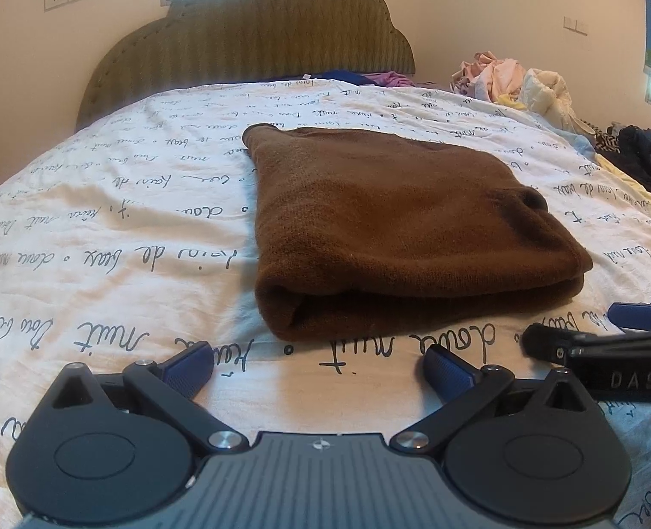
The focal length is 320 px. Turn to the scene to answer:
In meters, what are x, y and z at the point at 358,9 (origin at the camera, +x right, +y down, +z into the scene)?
(0.179, -1.347, 1.289)

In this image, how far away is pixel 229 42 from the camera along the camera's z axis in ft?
3.176

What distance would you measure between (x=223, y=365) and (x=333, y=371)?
0.163 feet

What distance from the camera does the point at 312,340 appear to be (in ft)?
0.471

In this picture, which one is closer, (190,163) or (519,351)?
(519,351)

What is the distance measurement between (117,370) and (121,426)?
0.282 ft

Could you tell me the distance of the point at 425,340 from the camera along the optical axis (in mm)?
147

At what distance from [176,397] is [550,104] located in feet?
3.323

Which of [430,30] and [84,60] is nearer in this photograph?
[84,60]

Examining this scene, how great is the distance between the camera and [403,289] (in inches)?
5.59

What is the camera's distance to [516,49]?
1.340 meters

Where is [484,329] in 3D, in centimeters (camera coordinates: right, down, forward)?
(8.5, 3.4, 15.3)

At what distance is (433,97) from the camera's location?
0.664 meters

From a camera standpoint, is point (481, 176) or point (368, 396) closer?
point (368, 396)

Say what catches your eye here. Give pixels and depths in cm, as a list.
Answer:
- olive padded headboard (248, 41): 102.0 cm
- brown knitted garment (392, 224): 17.0 cm
- white bedspread (110, 224): 21.5 cm

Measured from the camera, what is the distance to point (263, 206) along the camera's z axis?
17.5 centimetres

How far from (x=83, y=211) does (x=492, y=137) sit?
0.556m

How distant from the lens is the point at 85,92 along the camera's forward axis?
27.07 inches
